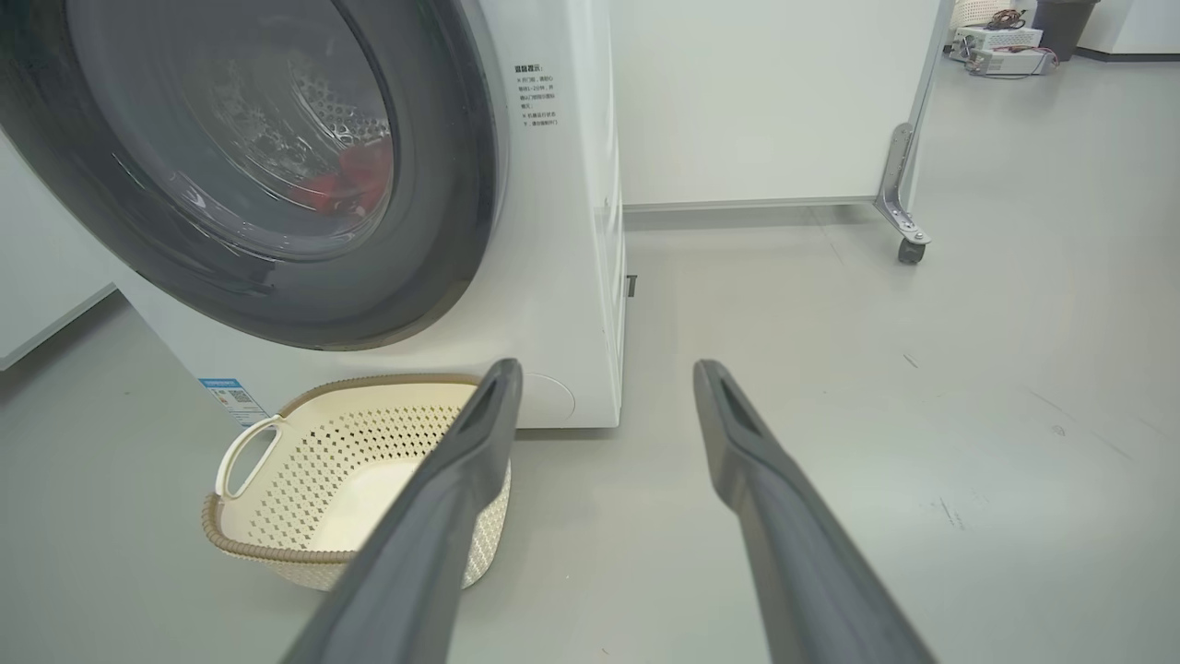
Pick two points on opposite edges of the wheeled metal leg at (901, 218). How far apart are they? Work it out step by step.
True span ~ 24.0 cm
Endpoints: (890, 143), (908, 263)
Span in the image = sqrt((908 - 890)**2 + (263 - 143)**2) = 121 px
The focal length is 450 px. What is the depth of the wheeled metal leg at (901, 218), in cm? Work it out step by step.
Distance from the camera = focal length * true span / span in the image = 450 * 24.0 / 121 = 89.3 cm
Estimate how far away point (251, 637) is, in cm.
45.0
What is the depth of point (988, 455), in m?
0.526
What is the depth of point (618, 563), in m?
0.473
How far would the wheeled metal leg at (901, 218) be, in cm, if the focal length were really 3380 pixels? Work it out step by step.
Distance from the camera = focal length * true span / span in the image = 3380 * 24.0 / 121 = 670.4 cm
